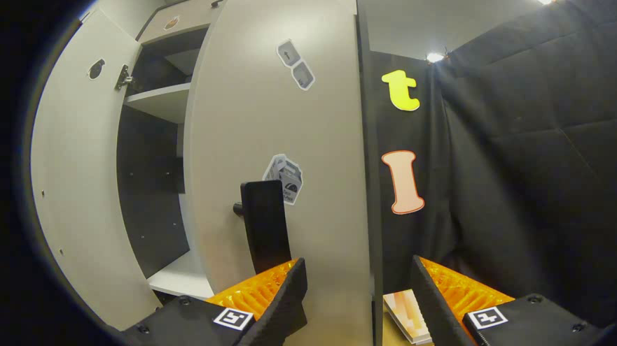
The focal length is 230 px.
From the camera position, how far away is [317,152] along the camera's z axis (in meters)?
0.299

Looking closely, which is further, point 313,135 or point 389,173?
point 389,173

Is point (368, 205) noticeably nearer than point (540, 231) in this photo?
Yes

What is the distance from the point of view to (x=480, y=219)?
0.742 m

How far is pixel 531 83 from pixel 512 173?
16.47 inches

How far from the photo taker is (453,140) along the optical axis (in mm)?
905

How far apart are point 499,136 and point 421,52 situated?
2.639ft

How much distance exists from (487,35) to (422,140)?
27.71 inches

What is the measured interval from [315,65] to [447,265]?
3.702 ft

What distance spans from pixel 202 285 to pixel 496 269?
3.502ft

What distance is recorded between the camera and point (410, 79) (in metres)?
0.991

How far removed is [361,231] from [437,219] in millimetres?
800

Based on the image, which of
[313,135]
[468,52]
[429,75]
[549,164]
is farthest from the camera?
[429,75]

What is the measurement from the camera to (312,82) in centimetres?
29.4

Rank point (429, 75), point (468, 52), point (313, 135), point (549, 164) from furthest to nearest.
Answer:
point (429, 75) > point (468, 52) > point (549, 164) > point (313, 135)

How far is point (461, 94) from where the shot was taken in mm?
830

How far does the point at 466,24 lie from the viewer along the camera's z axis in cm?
75.6

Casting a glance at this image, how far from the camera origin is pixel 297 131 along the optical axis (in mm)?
290

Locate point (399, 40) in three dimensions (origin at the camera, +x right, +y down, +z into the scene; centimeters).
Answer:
(48.1, -88.5, 100.3)

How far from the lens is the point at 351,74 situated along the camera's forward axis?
0.312 metres

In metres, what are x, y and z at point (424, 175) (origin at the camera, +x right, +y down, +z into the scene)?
(0.522, 0.017, 0.918)

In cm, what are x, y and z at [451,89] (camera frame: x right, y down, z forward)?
(70.3, -48.9, 88.9)

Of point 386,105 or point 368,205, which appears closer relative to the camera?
point 368,205
